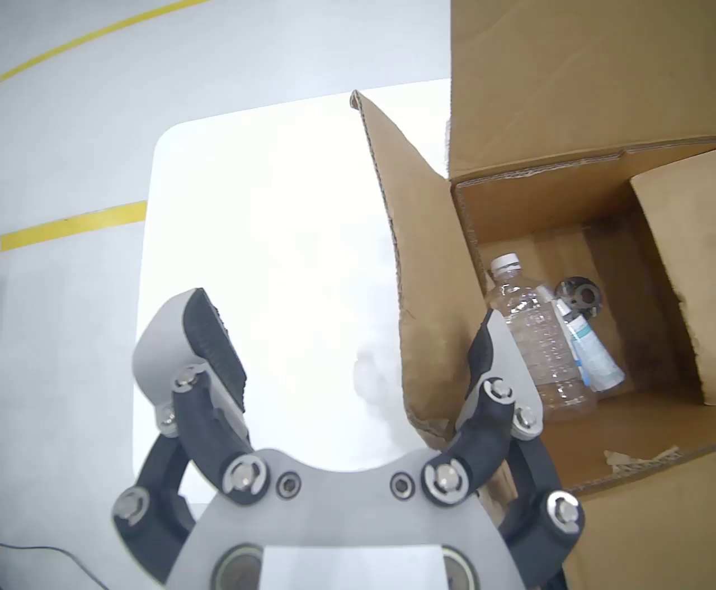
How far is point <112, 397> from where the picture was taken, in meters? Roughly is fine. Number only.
0.98
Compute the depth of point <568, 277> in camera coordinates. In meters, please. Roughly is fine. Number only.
0.34
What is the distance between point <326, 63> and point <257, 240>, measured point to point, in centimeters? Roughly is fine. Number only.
134
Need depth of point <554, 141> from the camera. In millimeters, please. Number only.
201
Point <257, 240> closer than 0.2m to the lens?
no
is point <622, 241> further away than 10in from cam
yes
